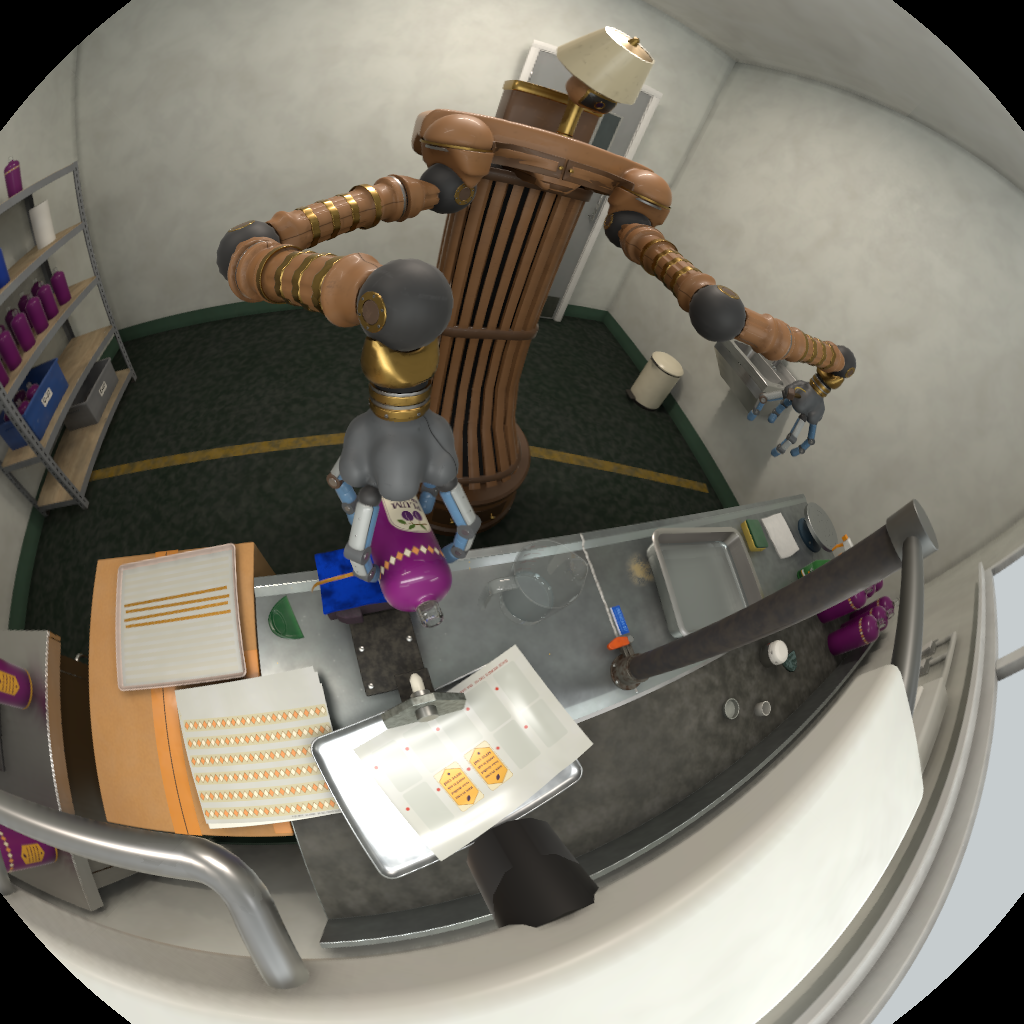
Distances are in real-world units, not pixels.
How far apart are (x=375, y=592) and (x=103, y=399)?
7.748ft

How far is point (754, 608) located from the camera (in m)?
0.405

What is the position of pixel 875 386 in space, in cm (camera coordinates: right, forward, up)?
(174.6, 118.6, 60.3)

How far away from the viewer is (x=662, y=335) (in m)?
2.520

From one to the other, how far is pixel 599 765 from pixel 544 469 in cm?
154.6

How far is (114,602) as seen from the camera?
45.2 centimetres

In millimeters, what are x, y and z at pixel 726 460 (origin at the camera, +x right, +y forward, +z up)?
(1376, 2189, 330)

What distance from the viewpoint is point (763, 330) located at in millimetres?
543

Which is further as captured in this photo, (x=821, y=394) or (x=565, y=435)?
(x=565, y=435)

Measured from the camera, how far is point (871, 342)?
1.144m

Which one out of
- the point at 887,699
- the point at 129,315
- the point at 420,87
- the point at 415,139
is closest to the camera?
the point at 887,699

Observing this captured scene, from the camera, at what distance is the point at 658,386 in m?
2.358

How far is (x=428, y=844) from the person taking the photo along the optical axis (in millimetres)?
388

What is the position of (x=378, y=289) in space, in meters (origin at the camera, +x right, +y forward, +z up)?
(-0.101, 0.245, 0.168)

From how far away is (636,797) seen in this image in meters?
0.560

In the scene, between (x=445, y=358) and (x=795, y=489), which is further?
(x=795, y=489)

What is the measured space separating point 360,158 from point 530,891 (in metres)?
2.710

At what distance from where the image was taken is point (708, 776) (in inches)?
23.86

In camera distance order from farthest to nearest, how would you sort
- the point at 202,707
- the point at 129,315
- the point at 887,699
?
the point at 129,315 > the point at 202,707 > the point at 887,699

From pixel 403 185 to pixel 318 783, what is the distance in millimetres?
1030

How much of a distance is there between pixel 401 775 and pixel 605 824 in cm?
38.8

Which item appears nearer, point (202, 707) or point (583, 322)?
point (202, 707)

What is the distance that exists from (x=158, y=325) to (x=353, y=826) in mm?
3247
